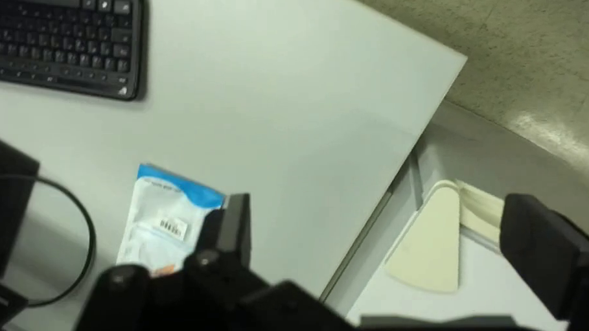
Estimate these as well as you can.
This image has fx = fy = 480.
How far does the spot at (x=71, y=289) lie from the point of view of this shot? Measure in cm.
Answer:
It's 78.4 centimeters away.
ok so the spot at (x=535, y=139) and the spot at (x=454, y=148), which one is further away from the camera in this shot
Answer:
That's the spot at (x=535, y=139).
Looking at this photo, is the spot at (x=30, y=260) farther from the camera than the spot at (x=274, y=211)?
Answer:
Yes.
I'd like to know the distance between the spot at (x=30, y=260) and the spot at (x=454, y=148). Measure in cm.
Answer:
Approximately 70.1 centimeters.
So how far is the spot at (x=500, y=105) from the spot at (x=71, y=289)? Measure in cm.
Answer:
About 118.8 centimeters.
